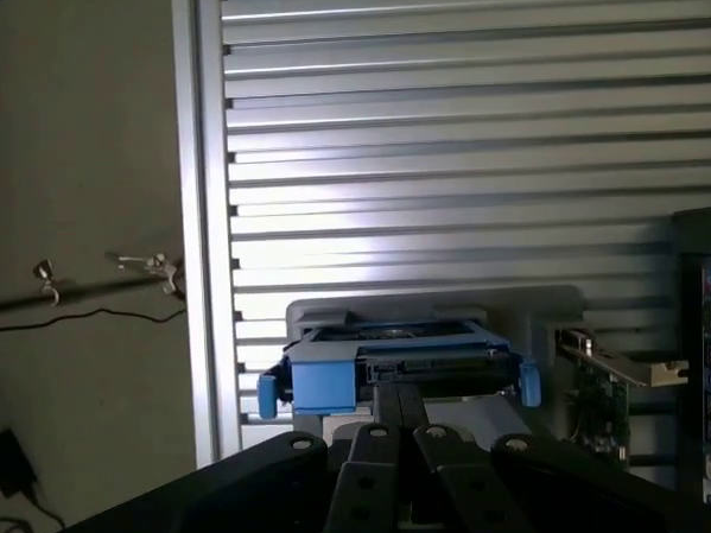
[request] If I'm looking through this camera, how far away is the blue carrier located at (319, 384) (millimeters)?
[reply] Roughly 192 millimeters.
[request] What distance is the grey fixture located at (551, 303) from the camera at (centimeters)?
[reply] 33.8 centimeters from the camera.
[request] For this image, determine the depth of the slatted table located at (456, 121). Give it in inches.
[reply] It's roughly 13.4 inches from the lens.
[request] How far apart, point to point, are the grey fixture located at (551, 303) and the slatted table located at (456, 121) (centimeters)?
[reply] roughly 15.0 centimeters
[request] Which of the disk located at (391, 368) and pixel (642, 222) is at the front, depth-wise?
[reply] The disk located at (391, 368), it seems.
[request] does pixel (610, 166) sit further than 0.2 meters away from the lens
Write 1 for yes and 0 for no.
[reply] 1
